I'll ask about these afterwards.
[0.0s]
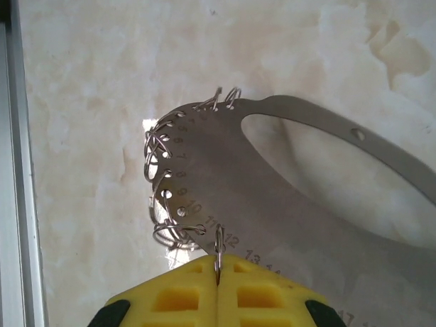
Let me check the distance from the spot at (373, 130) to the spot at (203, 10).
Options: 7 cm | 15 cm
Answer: 15 cm
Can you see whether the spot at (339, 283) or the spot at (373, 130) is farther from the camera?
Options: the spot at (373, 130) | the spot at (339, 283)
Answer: the spot at (373, 130)
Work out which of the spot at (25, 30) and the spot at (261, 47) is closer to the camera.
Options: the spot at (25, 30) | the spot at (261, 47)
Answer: the spot at (261, 47)
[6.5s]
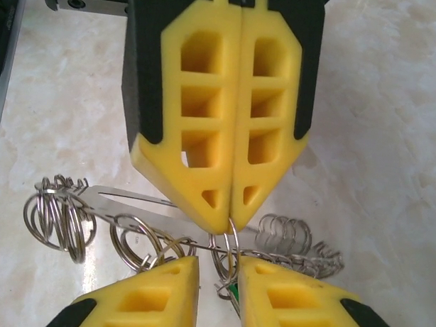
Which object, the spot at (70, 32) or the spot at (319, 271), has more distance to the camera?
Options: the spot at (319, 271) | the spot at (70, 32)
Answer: the spot at (70, 32)
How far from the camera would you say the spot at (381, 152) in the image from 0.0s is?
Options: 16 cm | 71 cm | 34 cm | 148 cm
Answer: 16 cm
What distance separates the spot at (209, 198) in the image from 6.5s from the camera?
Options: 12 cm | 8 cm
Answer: 8 cm
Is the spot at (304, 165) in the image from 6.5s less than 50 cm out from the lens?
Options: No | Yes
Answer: Yes
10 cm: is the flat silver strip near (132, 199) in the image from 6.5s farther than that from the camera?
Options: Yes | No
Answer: Yes
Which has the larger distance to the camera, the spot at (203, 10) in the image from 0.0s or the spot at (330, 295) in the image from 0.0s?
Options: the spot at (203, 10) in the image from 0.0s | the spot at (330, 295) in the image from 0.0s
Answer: the spot at (203, 10) in the image from 0.0s
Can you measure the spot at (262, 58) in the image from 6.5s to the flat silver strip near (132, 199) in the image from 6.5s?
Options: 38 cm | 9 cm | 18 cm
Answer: 18 cm
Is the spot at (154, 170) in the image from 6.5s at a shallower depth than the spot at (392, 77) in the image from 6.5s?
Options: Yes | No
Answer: Yes
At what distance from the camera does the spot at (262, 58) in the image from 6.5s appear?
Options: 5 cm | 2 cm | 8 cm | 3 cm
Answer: 8 cm
